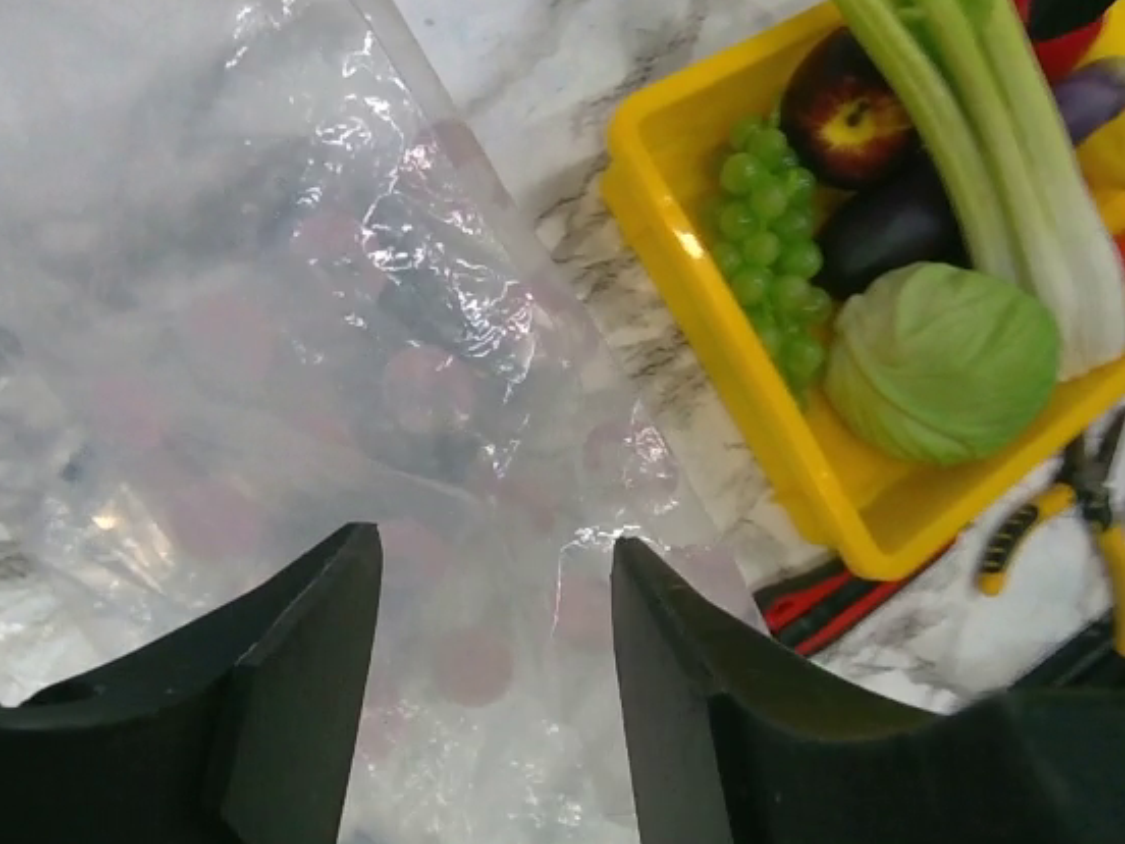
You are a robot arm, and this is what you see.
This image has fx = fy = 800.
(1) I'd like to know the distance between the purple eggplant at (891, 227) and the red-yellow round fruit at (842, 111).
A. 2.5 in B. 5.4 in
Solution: A
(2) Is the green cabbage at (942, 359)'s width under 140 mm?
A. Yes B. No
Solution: A
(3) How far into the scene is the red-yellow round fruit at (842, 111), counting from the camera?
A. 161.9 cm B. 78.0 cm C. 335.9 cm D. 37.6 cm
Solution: D
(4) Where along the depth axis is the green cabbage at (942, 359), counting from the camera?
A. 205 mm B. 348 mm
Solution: B
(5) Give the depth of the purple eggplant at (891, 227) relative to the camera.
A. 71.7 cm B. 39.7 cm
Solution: B
